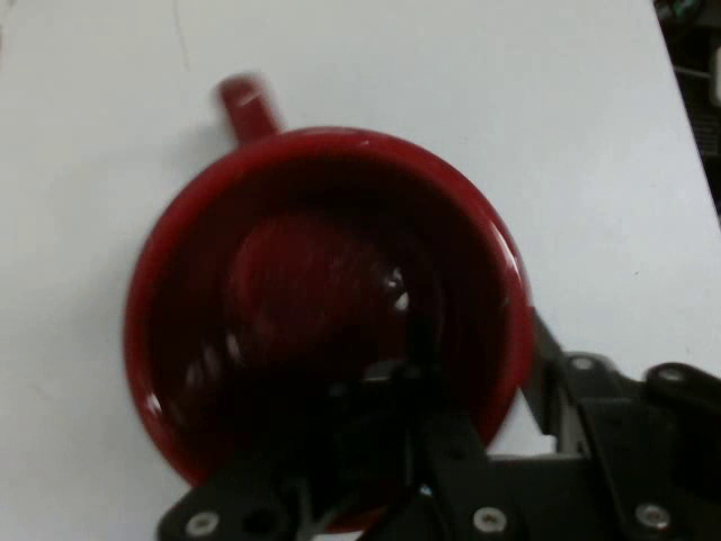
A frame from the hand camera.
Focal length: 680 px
**From this vantage point, how far off is point (213, 28)?**
0.268 m

**Q: distance between point (643, 193) and point (3, 396)?**
0.261 m

**I want to know how far point (610, 335) is from the camera.**
0.274 m

**In this picture, how far from the camera is point (61, 523)?**
0.260 m

**From where this photo was taken, how far away is point (576, 127)?**
0.274 m

**Report the depth value at point (83, 296).**
0.264 m

**From where this photo was taken, how far away is point (3, 396)?**
0.260 m

